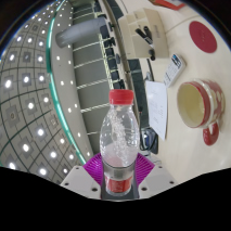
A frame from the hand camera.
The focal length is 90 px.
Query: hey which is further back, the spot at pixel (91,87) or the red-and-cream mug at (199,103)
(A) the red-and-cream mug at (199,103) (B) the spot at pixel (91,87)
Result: (B)
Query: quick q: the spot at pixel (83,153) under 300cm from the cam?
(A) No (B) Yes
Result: (A)
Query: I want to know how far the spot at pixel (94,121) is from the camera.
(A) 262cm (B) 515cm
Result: (B)
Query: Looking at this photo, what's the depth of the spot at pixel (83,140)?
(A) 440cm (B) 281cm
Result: (A)
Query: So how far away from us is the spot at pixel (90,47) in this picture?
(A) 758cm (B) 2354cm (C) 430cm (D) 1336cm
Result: (C)
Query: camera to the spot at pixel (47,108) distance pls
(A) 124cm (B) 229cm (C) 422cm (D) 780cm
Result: (B)
